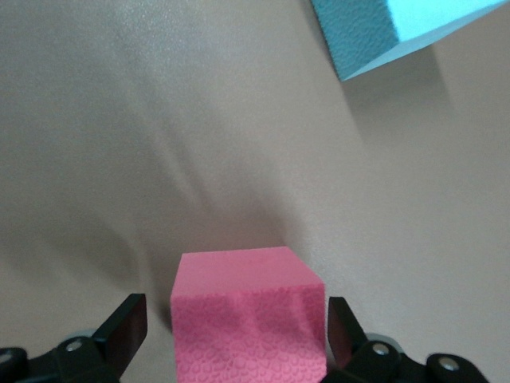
[request] Suppose the deeper pink block seen at (x=249, y=307) is pushed on its right side, camera view. Does it slide toward the light blue block seen at (x=369, y=33)?
[reply] no
[request] Should a person facing the camera turn left to look at the light blue block seen at (x=369, y=33)?
[reply] yes
[request] Reading the image from its top edge downward, does the deeper pink block seen at (x=249, y=307) come after the light blue block seen at (x=369, y=33)?
[reply] yes
